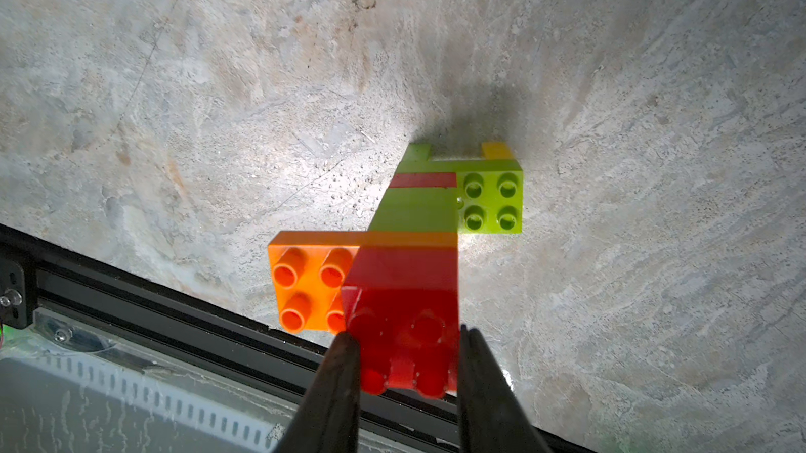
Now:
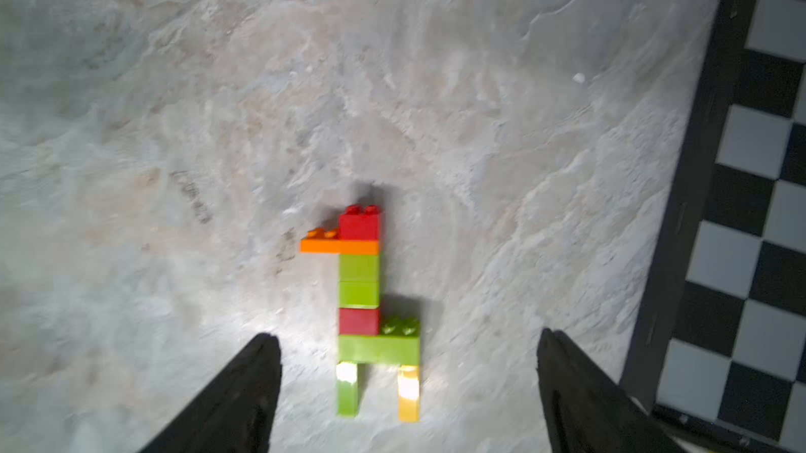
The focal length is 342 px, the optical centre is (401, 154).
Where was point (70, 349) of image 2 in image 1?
[90, 123]
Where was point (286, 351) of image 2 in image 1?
[367, 133]
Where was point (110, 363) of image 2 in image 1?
[142, 142]
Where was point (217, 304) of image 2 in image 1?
[270, 70]
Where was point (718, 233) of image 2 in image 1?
out of view
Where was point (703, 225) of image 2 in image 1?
out of view
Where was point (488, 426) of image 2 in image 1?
[619, 233]
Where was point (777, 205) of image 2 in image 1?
out of view
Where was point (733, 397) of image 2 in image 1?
out of view
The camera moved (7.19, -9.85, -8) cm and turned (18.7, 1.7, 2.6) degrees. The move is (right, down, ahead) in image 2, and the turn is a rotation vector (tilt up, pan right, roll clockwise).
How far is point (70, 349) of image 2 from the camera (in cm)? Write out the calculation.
Match in image 1: (90, 123)
Lens distortion: small, but non-square pixels can throw off triangulation
Estimated depth ≈ 31.6 cm
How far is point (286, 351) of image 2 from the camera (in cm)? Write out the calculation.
Match in image 1: (367, 133)
Lens distortion: small, but non-square pixels can throw off triangulation
Estimated depth ≈ 30.1 cm
